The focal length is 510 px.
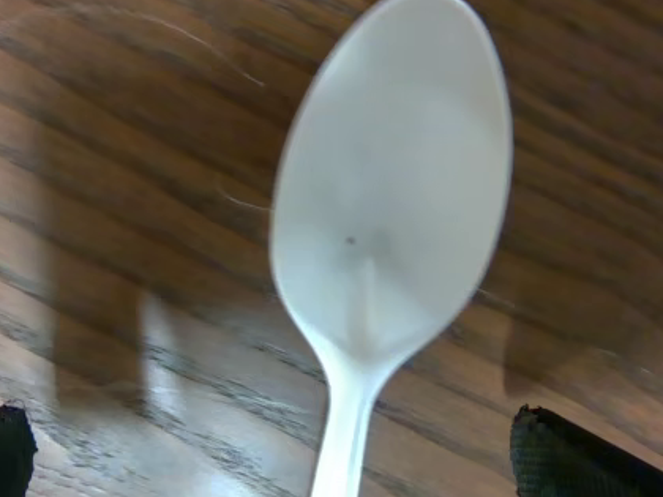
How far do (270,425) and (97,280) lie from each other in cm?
4.7

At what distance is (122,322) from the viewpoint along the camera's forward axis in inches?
3.93

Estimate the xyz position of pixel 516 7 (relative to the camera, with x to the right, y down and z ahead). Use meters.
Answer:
(0.031, -0.042, 0.093)

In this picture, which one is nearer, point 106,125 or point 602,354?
point 106,125

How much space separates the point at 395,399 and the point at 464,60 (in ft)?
0.221

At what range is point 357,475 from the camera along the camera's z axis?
4.45 inches

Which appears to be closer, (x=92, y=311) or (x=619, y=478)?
(x=619, y=478)

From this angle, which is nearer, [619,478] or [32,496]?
[619,478]

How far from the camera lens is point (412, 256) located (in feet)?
0.320

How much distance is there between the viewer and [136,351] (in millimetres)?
102

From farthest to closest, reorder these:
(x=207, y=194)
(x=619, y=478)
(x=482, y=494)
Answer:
(x=482, y=494)
(x=207, y=194)
(x=619, y=478)

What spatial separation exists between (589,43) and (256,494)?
0.364 feet

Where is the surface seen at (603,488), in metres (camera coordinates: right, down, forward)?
(0.037, 0.033, 0.074)

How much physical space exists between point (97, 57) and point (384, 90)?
2.02 inches

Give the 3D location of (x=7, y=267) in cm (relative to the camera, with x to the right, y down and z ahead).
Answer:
(-6.5, 0.4, 9.5)

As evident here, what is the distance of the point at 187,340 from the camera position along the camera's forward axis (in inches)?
4.03

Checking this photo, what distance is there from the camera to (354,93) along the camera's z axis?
0.090 metres

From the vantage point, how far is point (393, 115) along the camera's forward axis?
9.1cm

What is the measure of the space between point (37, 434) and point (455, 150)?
10.4 centimetres

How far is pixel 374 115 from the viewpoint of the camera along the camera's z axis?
0.091 m

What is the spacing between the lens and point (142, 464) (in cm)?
10.8

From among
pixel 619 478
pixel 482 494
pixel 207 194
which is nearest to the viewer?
pixel 619 478
